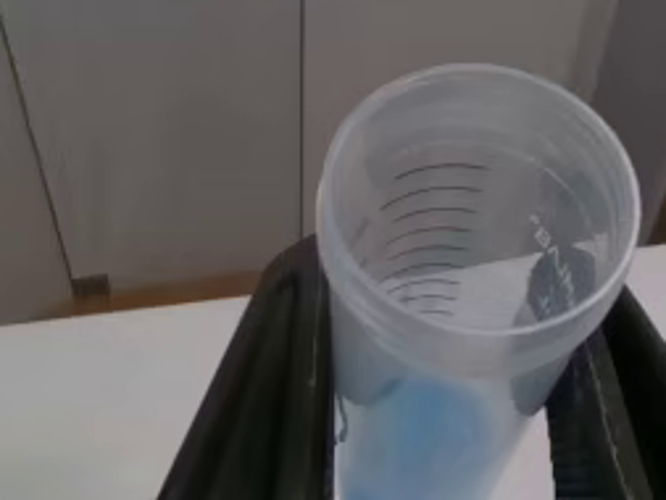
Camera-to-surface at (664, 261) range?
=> Maybe 21.9 in.
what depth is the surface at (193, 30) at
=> 45.9 in or so.
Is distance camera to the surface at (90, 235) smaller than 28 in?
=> No.
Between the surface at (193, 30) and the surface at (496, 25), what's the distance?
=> Estimated: 15.9 in.
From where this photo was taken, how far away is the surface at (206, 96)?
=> 48.9 in, roughly.
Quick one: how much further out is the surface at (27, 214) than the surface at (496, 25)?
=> 10.6 in, approximately.
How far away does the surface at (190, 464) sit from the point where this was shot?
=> I'd say 3.3 in.
